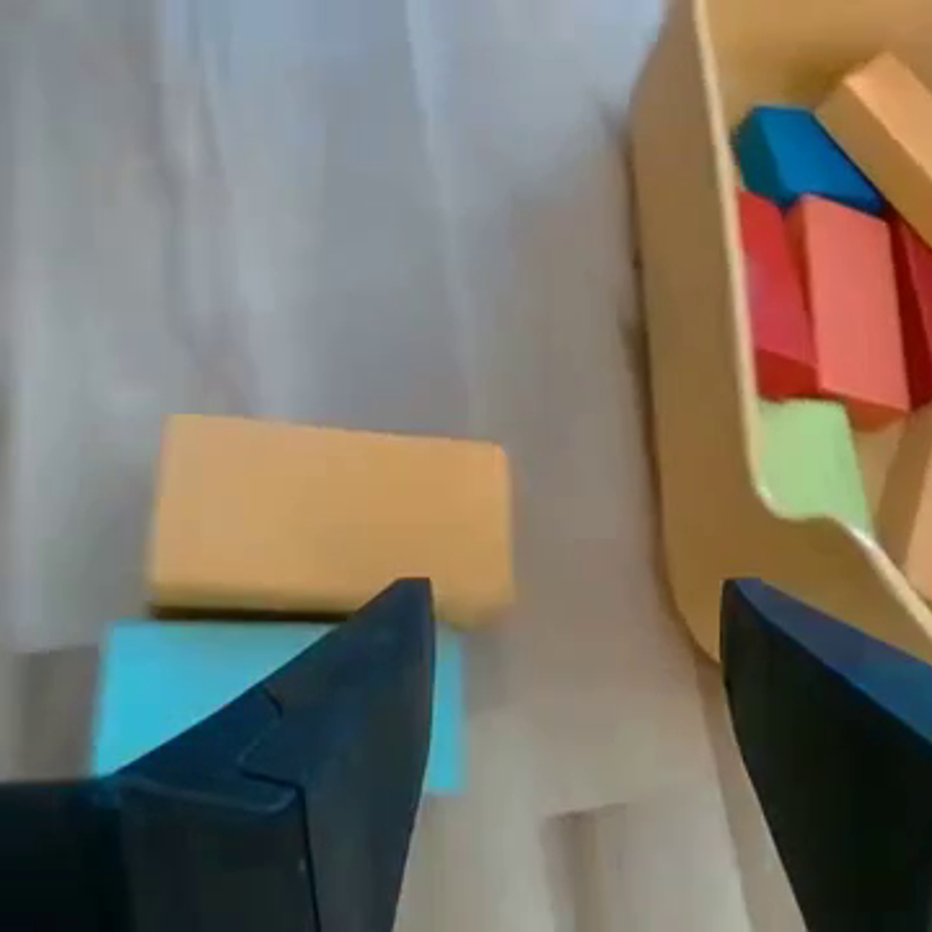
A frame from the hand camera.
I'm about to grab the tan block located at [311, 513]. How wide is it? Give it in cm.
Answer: 3.0
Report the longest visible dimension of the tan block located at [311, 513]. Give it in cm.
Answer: 5.8
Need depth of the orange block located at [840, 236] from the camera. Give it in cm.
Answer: 22.7
